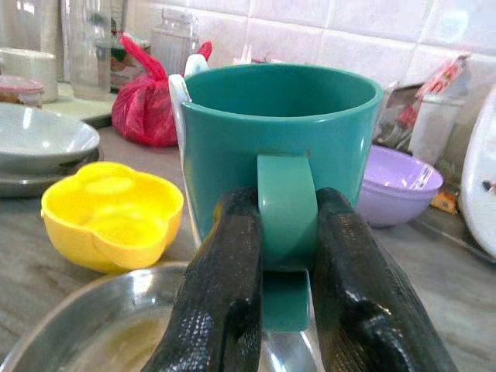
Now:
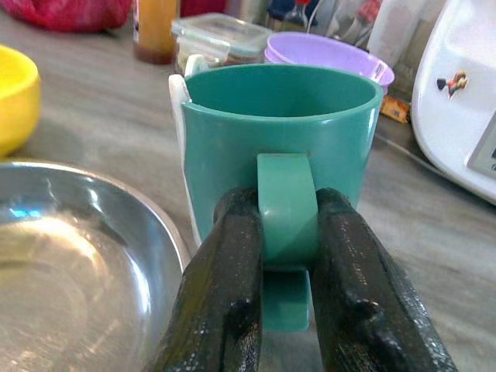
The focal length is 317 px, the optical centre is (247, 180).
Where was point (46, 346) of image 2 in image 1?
out of view
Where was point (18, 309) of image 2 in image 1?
out of view
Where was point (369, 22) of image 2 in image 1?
[408, 128]
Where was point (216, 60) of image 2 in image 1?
hidden
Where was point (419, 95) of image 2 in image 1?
[468, 196]
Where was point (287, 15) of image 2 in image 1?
hidden
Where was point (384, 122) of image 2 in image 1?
[436, 214]
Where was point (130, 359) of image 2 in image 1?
out of view
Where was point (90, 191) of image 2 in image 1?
hidden
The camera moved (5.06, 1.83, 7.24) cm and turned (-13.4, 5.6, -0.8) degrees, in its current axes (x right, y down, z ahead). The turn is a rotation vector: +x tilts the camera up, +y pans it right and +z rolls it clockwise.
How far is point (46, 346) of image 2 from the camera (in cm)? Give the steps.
Same point in image 1: out of view, so can't triangulate
Depth: about 12.6 cm
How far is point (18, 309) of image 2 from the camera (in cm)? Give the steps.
Same point in image 1: out of view, so can't triangulate
Depth: about 13.5 cm
